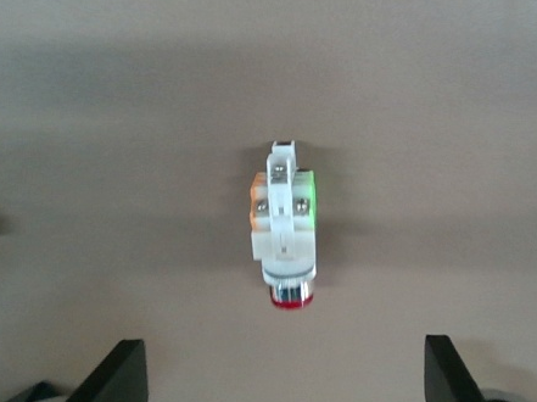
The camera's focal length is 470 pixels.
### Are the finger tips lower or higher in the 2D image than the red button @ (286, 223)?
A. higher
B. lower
B.

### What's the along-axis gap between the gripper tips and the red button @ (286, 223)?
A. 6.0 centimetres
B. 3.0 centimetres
A.

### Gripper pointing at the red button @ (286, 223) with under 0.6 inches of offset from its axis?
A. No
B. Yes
A.

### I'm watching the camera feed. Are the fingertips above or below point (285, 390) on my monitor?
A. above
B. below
A.

